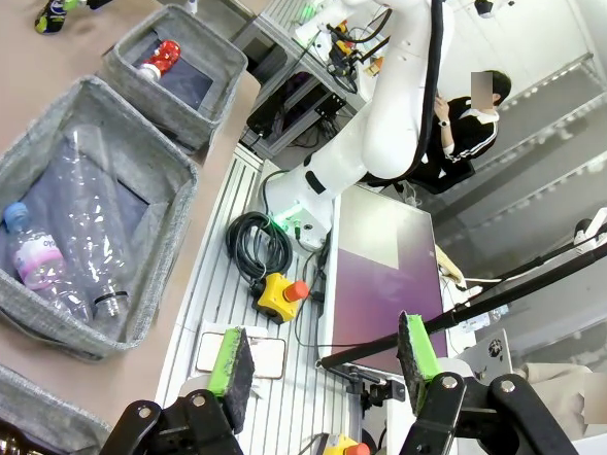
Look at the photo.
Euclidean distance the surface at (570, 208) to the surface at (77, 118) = 2.98 m
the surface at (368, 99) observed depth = 1.88 m
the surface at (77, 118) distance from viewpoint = 0.43 m
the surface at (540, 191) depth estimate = 2.55 m
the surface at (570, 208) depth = 2.31 m
